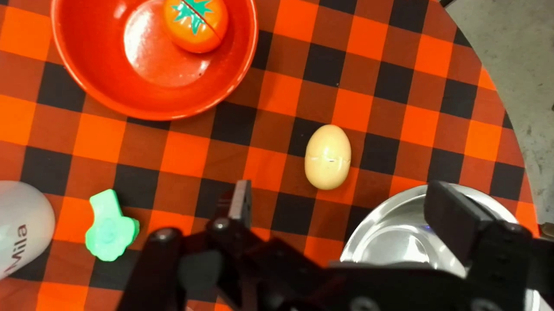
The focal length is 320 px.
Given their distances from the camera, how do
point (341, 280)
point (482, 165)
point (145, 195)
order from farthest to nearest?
1. point (482, 165)
2. point (145, 195)
3. point (341, 280)

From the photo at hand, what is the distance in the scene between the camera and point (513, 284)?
0.271ft

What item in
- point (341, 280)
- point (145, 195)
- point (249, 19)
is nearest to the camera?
point (341, 280)

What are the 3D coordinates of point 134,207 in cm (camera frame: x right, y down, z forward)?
(-14.2, 5.1, 31.6)

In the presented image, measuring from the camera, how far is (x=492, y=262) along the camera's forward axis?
91 mm

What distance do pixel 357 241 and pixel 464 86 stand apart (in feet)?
0.75

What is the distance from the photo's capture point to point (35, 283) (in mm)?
302

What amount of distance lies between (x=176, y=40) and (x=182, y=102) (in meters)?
0.06

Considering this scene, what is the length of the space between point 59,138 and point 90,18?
0.12m

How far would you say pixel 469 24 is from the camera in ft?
4.04

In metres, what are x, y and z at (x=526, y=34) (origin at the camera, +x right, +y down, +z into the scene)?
(0.980, -0.480, 1.250)

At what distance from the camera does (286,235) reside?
1.117 feet

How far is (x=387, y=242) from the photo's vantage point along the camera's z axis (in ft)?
1.16

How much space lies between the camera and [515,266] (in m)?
0.09

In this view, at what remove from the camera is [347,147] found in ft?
1.03

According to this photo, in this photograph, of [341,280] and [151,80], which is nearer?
[341,280]

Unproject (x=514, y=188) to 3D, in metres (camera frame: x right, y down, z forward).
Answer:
(0.285, 0.039, 0.381)

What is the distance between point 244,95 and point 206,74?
1.72 inches

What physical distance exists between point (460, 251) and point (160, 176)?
0.887ft

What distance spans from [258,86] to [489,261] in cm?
27.8

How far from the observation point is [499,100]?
37.9 centimetres

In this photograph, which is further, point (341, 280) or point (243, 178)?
point (243, 178)

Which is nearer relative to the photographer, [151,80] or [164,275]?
[164,275]
